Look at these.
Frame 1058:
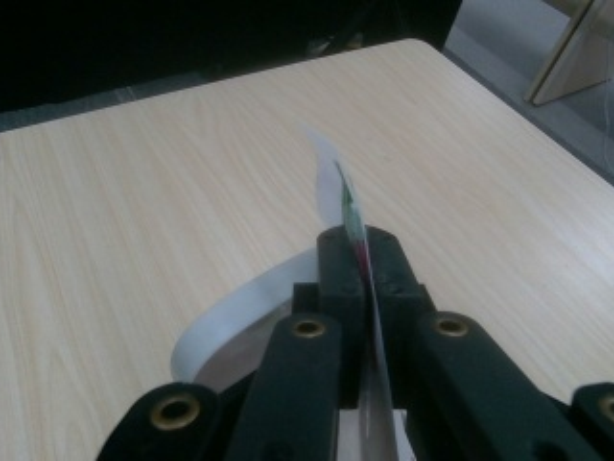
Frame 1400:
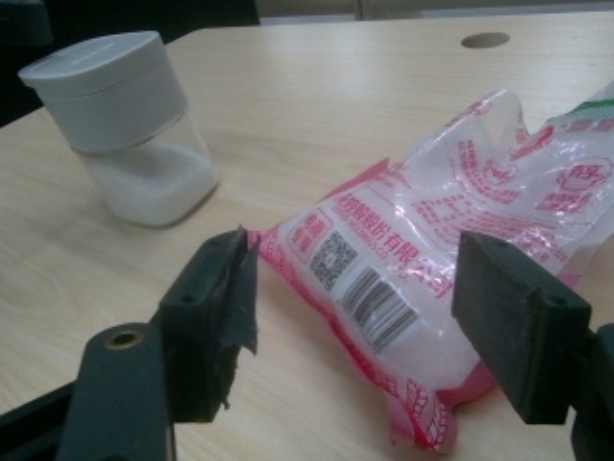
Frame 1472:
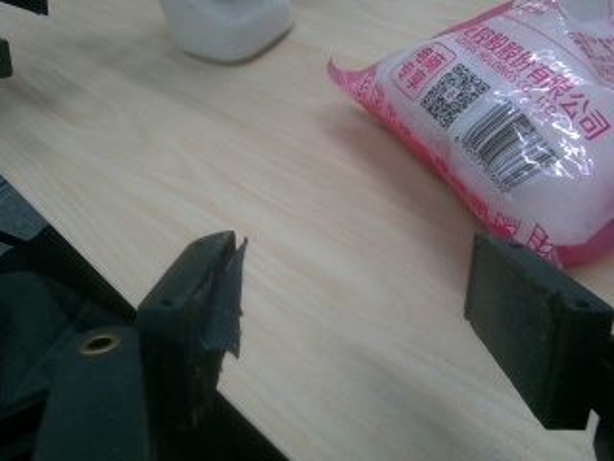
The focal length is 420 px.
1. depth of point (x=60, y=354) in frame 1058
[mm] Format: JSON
{"answer_mm": 277}
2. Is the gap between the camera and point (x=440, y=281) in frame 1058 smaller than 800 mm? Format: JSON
{"answer": true}
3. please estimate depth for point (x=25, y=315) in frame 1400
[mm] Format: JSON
{"answer_mm": 267}
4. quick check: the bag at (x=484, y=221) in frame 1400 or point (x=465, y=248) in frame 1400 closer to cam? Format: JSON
{"answer": "point (x=465, y=248) in frame 1400"}
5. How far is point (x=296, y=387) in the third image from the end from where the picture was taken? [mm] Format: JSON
{"answer_mm": 57}
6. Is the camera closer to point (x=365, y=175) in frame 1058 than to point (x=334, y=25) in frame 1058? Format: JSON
{"answer": true}
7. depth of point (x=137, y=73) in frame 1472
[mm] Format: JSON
{"answer_mm": 295}
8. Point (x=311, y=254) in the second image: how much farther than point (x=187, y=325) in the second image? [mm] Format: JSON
{"answer_mm": 123}
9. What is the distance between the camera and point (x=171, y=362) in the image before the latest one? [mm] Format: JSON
{"answer_mm": 71}
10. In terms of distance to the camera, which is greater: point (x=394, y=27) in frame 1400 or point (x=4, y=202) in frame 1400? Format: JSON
{"answer": "point (x=394, y=27) in frame 1400"}
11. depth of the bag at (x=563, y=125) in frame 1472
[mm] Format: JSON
{"answer_mm": 132}
